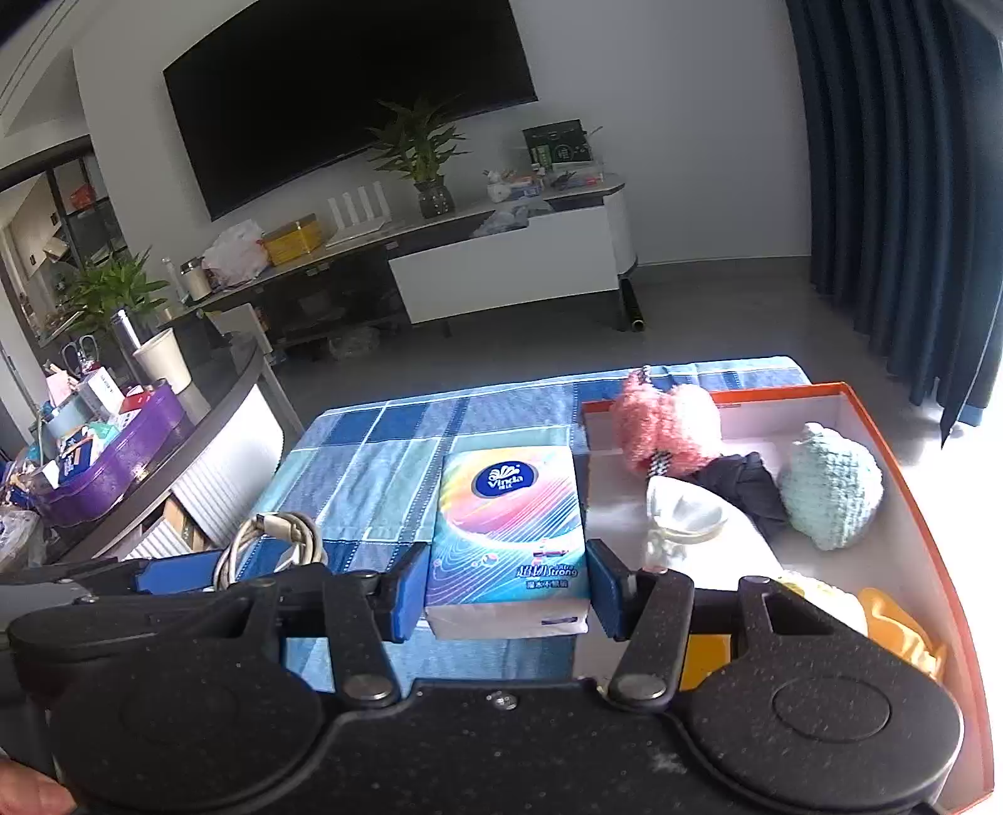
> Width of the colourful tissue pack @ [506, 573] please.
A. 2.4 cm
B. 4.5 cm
B
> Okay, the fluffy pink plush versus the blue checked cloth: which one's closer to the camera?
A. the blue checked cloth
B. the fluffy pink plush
B
